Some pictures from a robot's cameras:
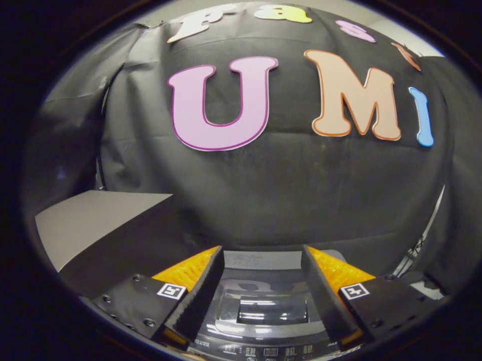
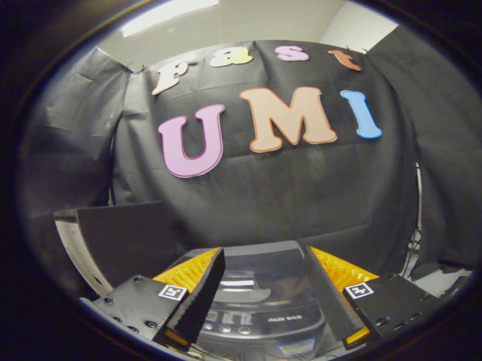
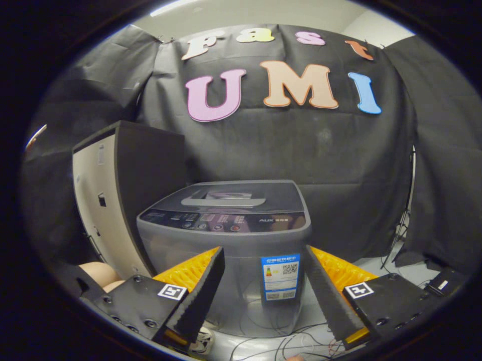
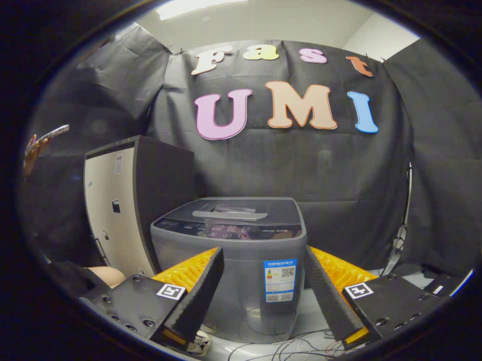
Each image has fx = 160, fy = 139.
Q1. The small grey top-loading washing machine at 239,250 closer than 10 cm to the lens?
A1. No.

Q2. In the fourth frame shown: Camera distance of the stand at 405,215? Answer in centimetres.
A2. 59.0 cm.

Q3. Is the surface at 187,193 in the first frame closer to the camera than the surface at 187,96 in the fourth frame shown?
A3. Yes.

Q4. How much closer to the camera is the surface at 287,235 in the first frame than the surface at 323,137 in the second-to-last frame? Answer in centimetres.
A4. 16.8 cm.

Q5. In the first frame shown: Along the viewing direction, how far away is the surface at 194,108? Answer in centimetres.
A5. 40.4 cm.

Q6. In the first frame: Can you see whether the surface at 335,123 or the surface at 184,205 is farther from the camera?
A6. The surface at 184,205.

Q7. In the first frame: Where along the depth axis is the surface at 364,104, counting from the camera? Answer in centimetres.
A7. 29.9 cm.

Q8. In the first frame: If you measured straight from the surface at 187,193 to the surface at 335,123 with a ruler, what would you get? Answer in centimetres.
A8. 45.9 cm.

